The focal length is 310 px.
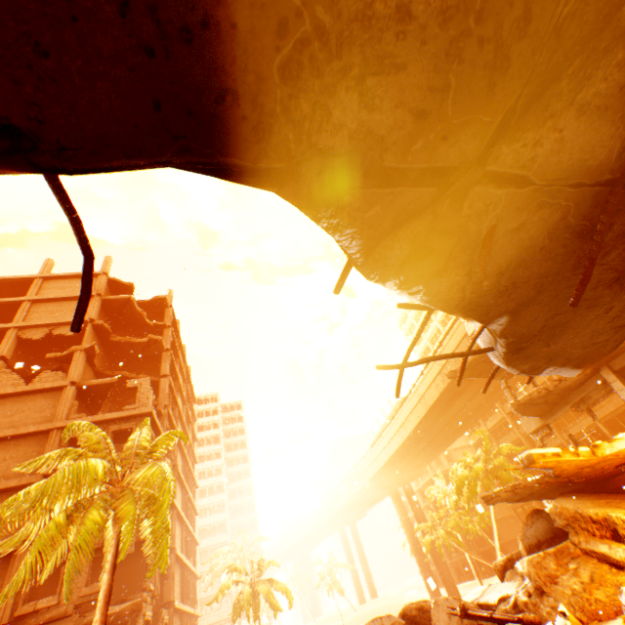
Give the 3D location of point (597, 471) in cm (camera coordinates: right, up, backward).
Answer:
(960, -535, -1054)

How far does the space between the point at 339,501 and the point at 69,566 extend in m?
61.5

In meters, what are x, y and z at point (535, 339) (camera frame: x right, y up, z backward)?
(1.62, -0.19, -2.27)

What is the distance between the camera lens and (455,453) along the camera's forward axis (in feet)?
202

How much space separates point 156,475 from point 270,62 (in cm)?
1276

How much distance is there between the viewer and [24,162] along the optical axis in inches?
29.6

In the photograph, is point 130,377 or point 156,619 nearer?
point 156,619

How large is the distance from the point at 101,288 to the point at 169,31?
33630mm

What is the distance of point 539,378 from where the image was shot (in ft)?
127

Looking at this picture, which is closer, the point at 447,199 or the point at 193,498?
the point at 447,199

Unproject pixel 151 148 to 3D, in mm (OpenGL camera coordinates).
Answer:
(-415, 423, -808)

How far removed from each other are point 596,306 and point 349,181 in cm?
212

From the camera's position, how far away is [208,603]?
2250 cm

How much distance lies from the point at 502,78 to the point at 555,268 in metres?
1.13

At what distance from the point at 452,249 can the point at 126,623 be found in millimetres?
27458

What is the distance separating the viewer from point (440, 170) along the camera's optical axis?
1109 millimetres

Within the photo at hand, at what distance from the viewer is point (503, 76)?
36.0 inches

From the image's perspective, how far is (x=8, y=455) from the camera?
59.7ft

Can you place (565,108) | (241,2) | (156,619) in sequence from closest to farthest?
(241,2) < (565,108) < (156,619)

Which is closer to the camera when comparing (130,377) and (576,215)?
(576,215)

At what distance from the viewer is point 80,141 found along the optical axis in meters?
0.76

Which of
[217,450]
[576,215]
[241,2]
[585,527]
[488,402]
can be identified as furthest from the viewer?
[217,450]

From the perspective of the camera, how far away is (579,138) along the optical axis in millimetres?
1111
